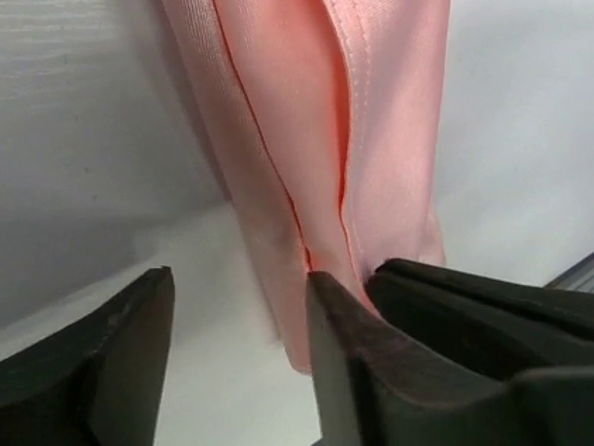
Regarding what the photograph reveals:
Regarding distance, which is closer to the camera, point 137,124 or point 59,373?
point 59,373

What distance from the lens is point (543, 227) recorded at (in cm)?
41.9

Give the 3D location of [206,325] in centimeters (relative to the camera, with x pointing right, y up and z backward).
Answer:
(-3.2, -3.6, -19.2)

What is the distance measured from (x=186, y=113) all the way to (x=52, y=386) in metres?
0.087

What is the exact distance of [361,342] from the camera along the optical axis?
94 mm

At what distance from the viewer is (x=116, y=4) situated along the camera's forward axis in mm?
115

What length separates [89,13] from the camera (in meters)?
0.112

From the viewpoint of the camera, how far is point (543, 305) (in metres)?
0.154

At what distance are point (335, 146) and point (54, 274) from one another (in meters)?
0.080

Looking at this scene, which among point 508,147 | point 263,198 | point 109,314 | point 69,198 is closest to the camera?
point 109,314

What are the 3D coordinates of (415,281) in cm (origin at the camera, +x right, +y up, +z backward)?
(3.7, -1.8, -17.7)

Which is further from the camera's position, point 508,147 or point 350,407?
point 508,147

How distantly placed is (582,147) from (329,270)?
293 millimetres

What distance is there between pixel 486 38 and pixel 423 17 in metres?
0.085

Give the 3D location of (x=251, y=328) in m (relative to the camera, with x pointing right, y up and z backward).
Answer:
(-0.018, -0.040, -0.212)

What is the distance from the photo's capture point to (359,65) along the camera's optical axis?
0.138 m

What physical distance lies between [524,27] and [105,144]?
0.199 metres

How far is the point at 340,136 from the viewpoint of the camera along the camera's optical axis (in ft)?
0.479

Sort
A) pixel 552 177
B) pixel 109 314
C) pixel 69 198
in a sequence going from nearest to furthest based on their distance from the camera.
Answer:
1. pixel 109 314
2. pixel 69 198
3. pixel 552 177

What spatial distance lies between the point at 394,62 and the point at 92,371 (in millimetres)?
114

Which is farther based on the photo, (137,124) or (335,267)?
(335,267)

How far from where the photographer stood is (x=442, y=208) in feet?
0.914

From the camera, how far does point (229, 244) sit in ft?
0.589
